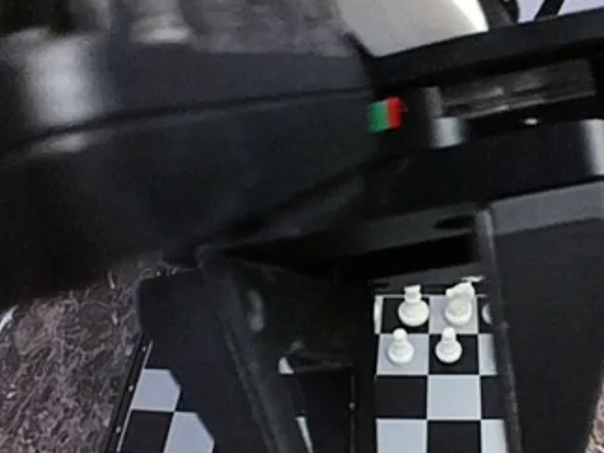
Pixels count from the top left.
In three-dimensional space, how far apart are the surface at 13,338 and the surface at 552,198, in mm?
494 mm
the surface at 109,355 further than 230 mm from cam
Yes
does the surface at 362,297 sit closer to the lens than the surface at 120,414 does
Yes
Would you say the surface at 118,306 is behind the surface at 552,198, depth-wise, from the camera's view?
Yes
What's the distance to the surface at 219,329 from the camera position, in mm?
108 mm
I want to know how far the surface at 13,338 is from the camera. (Unit: mm)
484 mm
Please give distance of the surface at 118,306 from the surface at 219,329. (Unit: mm)
404 mm
